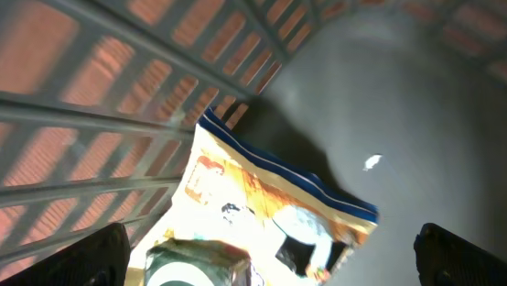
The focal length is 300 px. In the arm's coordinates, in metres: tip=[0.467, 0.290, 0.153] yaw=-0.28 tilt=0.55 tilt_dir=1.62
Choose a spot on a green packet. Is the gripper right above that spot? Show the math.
Green packet: pixel (197, 269)
Spot straight below the gripper: (295, 200)
Gap right in the picture ≈ -0.055 m
Gap up in the picture ≈ -0.040 m
Picture right, in the arm's axes = (cos(yaw), sin(yaw)) = (cos(-0.28), sin(-0.28)) = (0.961, -0.276)
Picture up, in the arm's axes = (-sin(yaw), cos(yaw)) = (0.276, 0.961)
Move = gap right × picture right + gap up × picture up = -0.055 × (0.961, -0.276) + (-0.040) × (0.276, 0.961) = (-0.064, -0.023) m
Target = tip + move = (0.467, 0.290) + (-0.064, -0.023) = (0.403, 0.267) m
Distance to move = √((-0.064)² + (-0.023)²) = 0.068 m
Lined up (within 0.02 m)? 0.068 ≥ 0.02, so no
